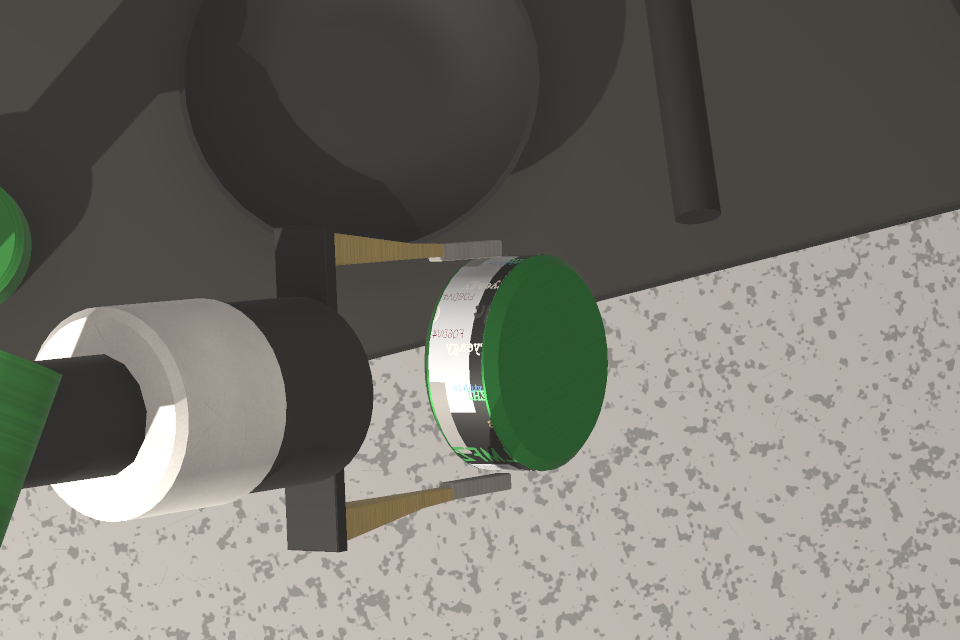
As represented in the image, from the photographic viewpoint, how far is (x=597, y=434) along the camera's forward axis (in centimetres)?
236.5

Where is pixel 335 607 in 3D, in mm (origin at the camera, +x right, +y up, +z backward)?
(-105, -208, -2351)

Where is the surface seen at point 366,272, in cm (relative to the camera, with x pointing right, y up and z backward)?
(-5.7, 2.4, -163.1)

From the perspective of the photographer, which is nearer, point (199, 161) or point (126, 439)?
point (126, 439)

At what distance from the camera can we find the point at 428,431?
93.10 inches

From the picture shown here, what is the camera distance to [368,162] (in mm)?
1633

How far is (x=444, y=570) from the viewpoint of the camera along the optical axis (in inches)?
92.67

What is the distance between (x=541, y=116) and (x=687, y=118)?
0.136 metres

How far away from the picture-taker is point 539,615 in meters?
2.351

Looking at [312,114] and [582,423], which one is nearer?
[582,423]

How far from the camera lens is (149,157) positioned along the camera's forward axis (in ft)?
5.370

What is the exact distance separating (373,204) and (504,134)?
7.5 centimetres

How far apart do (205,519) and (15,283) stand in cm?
76.1

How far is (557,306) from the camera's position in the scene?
4.184ft

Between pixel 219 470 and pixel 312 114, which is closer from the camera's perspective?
pixel 219 470

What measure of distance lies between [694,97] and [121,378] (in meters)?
0.521

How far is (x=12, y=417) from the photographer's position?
1.009 m
